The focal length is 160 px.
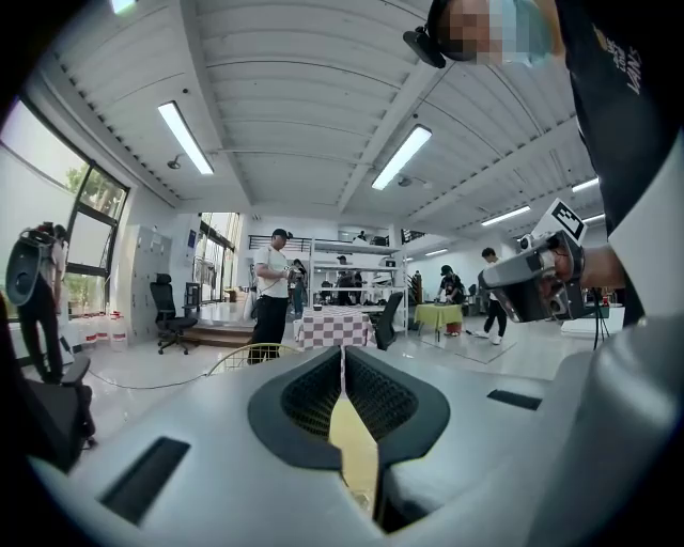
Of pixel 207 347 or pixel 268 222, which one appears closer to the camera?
pixel 207 347

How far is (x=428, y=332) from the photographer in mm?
3551

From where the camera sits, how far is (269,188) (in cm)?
297.3

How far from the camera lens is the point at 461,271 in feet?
17.621

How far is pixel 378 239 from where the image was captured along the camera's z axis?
3.708m

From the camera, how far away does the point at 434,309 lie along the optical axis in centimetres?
306.2

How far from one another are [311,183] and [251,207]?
158.2 centimetres

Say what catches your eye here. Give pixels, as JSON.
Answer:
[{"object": "hall", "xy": [271, 287]}]

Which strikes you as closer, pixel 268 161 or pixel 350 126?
pixel 350 126

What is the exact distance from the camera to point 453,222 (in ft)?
14.827

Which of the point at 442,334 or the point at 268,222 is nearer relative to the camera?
the point at 442,334

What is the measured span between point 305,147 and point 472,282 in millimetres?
6516

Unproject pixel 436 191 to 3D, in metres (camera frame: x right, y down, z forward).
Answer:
(2.041, -1.733, 3.076)

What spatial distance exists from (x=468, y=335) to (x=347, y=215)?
4.143 meters

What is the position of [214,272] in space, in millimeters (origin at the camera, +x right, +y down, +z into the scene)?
(-4494, 104, 4703)

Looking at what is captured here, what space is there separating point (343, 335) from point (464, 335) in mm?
3258

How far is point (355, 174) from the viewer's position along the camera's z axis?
261.1 cm

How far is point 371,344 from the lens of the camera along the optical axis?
4.789 ft
